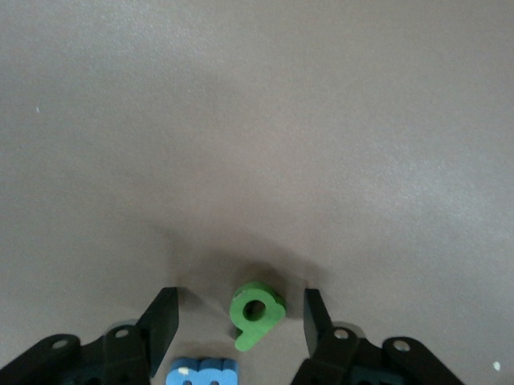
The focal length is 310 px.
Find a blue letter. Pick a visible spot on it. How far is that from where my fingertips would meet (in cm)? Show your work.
Where the fingertips would meet: at (240, 313), depth ≈ 16.4 cm
Blue letter: at (202, 373), depth ≈ 15.5 cm
Ahead = object depth - fingertip depth = 15.5 - 16.4 = -0.9 cm
Right of the fingertips ≈ -1.8 cm
Down from the fingertips ≈ 2.7 cm
Total distance = sqrt(ahead^2 + right^2 + down^2) = sqrt((-0.9)^2 + (-1.8)^2 + 2.7^2) = 3.4 cm
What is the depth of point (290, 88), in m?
0.14
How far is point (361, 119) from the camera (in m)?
0.14
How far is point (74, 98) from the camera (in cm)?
13.9
